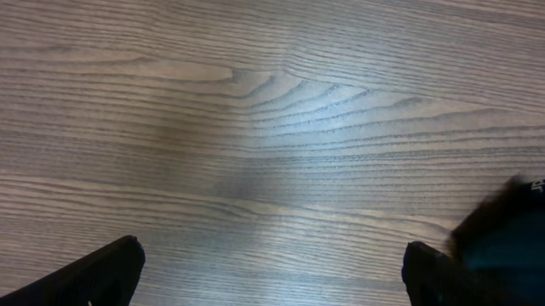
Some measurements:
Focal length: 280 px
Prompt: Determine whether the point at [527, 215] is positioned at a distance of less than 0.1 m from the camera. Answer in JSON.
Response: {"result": false}

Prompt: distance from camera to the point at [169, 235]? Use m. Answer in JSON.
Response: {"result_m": 0.269}

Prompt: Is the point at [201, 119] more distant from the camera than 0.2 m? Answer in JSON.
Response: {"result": true}

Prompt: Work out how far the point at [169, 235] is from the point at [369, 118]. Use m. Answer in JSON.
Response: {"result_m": 0.226}

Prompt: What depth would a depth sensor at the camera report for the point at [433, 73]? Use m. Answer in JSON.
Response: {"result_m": 0.271}

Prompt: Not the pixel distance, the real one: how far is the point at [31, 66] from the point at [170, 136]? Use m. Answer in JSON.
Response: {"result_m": 0.138}

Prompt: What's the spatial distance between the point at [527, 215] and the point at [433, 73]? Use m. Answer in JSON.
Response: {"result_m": 0.176}

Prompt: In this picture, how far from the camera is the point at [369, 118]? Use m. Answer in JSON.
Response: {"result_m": 0.271}

